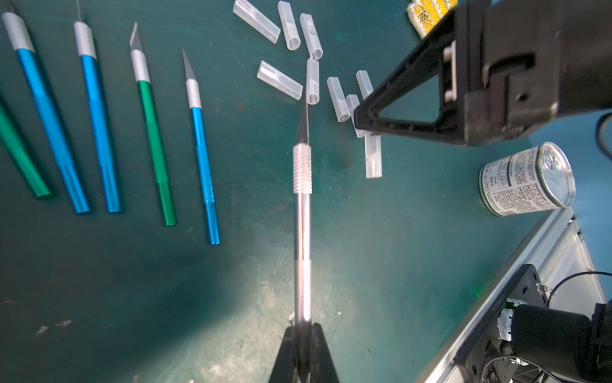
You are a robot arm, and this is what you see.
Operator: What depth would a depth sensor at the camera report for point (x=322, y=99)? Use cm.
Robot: 20.4
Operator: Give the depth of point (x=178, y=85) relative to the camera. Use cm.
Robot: 15.5
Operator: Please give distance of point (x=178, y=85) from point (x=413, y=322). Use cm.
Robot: 28.3
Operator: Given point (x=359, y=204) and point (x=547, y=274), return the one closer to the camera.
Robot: point (x=359, y=204)
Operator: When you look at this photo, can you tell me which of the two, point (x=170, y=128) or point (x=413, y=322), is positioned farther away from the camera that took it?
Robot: point (x=413, y=322)
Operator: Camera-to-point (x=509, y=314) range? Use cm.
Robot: 25.4
